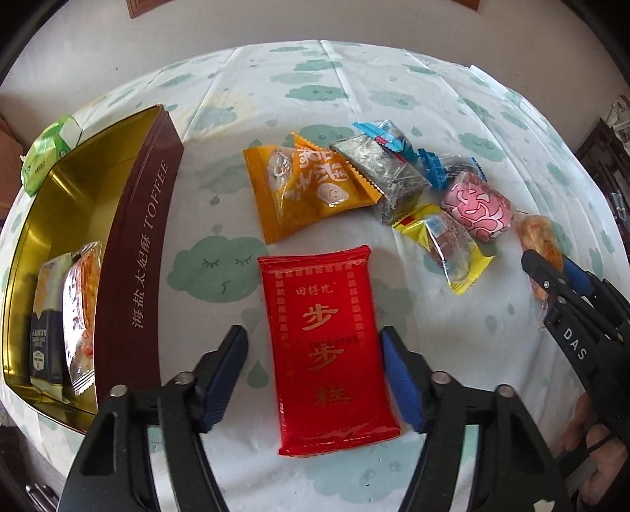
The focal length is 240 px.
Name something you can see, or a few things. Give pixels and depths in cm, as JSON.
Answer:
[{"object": "cloud-print bench cover", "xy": [276, 99], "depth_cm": 21.1}, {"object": "yellow-edged packet", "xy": [449, 244], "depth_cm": 12.1}, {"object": "dark foil-wrapped block", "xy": [390, 177], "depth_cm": 13.2}, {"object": "pink-wrapped cake", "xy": [477, 205], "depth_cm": 12.6}, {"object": "red snack packet", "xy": [327, 347], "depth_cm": 11.0}]

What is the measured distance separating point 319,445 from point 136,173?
0.181 m

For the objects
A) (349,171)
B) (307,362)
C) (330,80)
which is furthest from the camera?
(330,80)

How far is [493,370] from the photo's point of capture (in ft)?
0.372

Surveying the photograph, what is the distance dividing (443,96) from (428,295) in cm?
29.7

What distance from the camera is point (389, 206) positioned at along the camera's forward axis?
129 mm

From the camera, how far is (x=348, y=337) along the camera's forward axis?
111 mm

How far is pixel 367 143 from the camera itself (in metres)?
0.143

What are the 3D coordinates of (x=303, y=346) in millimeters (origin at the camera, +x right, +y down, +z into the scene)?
(-5, 37, 110)

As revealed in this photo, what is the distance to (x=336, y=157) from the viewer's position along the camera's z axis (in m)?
0.128

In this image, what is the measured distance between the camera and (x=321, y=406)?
0.327ft

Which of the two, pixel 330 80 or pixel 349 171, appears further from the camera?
pixel 330 80

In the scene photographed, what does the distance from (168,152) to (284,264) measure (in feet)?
0.448

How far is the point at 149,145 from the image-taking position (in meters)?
0.123

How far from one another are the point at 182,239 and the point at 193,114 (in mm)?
170

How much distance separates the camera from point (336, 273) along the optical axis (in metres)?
0.123

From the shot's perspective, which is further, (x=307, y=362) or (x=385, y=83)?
(x=385, y=83)

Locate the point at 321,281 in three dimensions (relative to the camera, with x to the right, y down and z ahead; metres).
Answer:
(0.004, 0.007, 0.122)
